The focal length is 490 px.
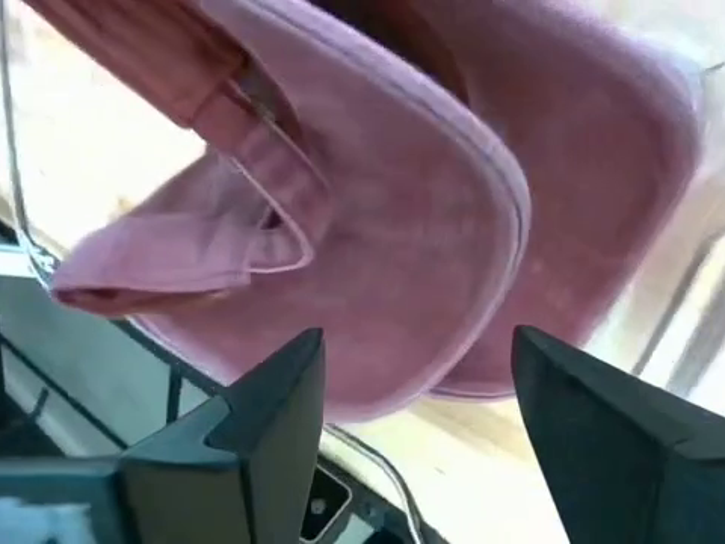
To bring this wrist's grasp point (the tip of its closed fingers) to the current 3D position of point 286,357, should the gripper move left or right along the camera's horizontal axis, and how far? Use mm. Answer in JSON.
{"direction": "left", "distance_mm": 28}

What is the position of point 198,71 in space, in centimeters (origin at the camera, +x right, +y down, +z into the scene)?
(-4.6, -5.6, 13.9)

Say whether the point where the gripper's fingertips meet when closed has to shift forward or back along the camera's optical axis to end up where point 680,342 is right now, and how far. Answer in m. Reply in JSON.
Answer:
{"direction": "forward", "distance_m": 0.080}

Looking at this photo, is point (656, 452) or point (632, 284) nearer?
point (656, 452)

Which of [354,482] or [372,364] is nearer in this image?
[372,364]

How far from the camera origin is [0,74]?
40.2 centimetres

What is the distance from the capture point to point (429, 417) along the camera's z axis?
0.872 feet

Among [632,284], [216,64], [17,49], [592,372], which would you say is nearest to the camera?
[592,372]

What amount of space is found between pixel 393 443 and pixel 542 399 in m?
0.210

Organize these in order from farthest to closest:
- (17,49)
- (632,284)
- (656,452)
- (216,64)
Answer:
(17,49) > (632,284) > (216,64) > (656,452)

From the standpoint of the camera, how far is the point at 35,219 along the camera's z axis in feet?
1.439

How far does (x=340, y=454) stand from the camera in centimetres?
31.1

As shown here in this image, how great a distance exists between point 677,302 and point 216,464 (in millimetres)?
190

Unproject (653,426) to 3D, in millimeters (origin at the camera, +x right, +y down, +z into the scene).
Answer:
(38, 20, 62)

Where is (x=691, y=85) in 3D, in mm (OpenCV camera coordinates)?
(114, -65, 165)

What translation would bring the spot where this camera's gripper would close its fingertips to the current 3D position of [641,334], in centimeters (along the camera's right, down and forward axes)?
(9.9, 0.7, 8.7)

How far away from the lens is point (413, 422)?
27.2 cm

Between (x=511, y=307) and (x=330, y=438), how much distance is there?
0.168 metres

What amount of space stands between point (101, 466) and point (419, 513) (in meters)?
0.288

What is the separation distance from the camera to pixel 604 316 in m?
0.193

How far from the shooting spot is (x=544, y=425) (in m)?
0.089

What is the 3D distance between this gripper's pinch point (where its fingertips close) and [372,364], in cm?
6.7

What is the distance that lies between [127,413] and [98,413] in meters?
0.259

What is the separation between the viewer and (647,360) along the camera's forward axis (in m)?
0.197

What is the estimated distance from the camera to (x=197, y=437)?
0.207ft

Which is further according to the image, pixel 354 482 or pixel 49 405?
pixel 49 405
